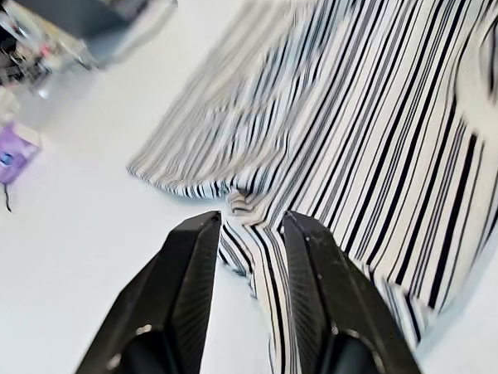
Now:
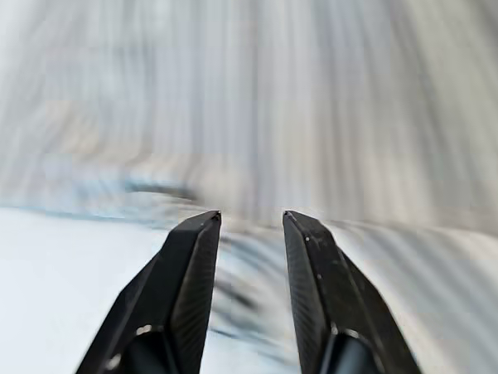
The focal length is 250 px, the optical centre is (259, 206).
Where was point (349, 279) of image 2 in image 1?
on the gripper
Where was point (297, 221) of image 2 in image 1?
on the gripper
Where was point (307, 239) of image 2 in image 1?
on the gripper
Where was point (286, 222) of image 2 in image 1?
on the gripper
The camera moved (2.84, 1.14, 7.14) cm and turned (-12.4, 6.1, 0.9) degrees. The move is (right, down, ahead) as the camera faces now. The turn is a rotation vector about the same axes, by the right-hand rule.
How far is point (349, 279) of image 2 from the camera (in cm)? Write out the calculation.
In image 1: it moves with the camera, so can't triangulate
Depth by eye: about 6.2 cm
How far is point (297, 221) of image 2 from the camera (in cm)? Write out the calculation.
In image 1: it moves with the camera, so can't triangulate
Depth by eye: about 8.3 cm
